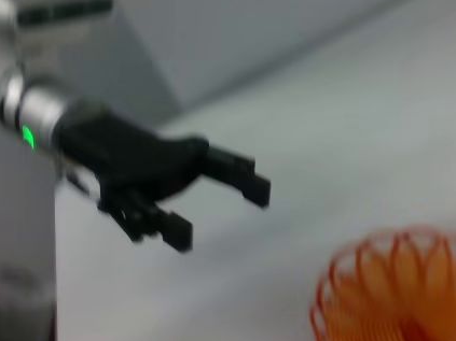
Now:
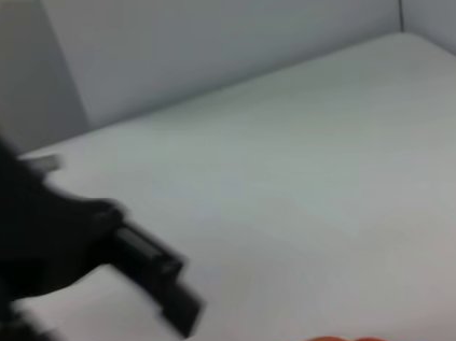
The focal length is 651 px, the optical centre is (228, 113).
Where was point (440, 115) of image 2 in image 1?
out of view
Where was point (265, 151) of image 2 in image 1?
[328, 108]
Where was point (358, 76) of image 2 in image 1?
[403, 30]
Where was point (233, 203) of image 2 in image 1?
[306, 155]
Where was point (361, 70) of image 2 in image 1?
[405, 24]
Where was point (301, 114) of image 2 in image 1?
[355, 72]
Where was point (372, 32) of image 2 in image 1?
out of view
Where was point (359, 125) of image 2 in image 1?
[406, 73]
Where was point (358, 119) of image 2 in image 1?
[405, 69]
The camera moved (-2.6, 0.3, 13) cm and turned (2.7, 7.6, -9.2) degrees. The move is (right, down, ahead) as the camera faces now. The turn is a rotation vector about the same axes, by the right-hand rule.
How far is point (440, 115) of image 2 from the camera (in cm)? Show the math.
In image 1: out of view, so can't triangulate
Depth by eye: about 65.2 cm
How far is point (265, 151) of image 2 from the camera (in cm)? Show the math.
In image 1: (328, 108)
Lens distortion: small
With the camera's turn undone = (328, 108) rotated by (-2.7, -7.6, 9.2) degrees = (238, 148)
Parallax in x = 238 - 265 = -27 px
Pixels from centre = 238 - 228 = 10 px
Depth = (focal length * move right - pixels from centre * move ahead) / parallax = (651 * (-2.6) - 10 * 13) / (-27) = (-1692.6 - 130) / (-27) = -1822.6 / (-27) = 67.5 cm
